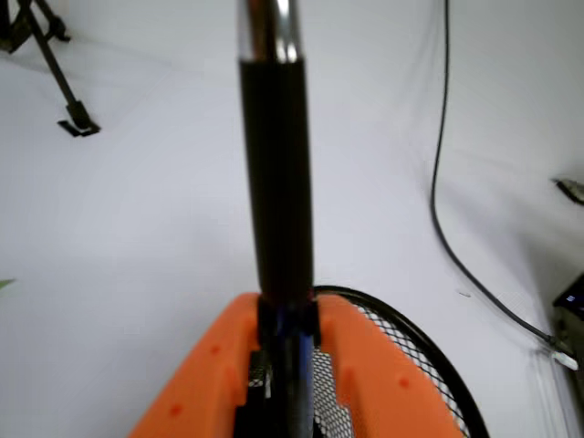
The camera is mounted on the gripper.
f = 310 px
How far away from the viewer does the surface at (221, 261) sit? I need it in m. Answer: That's 0.228 m.
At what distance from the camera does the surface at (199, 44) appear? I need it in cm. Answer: It's about 38.4 cm away.
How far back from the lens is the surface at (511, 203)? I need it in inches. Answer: 21.9 in or so.
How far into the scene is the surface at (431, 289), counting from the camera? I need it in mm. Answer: Depth: 306 mm.
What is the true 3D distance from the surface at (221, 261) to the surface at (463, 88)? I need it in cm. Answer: Roughly 50.5 cm in a straight line.
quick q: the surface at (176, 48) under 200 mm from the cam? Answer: No
